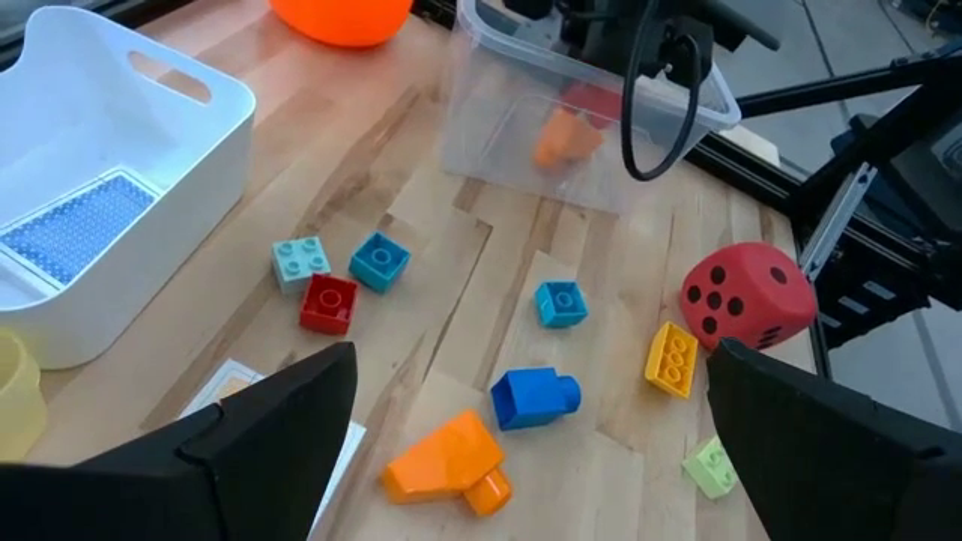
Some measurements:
Starting at the gripper's fingertips, how far do you go along each camera axis (x right, y up, z backward) to get to the pink-red die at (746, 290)? Answer in metres as x, y, z.
(0.210, 0.006, -0.299)
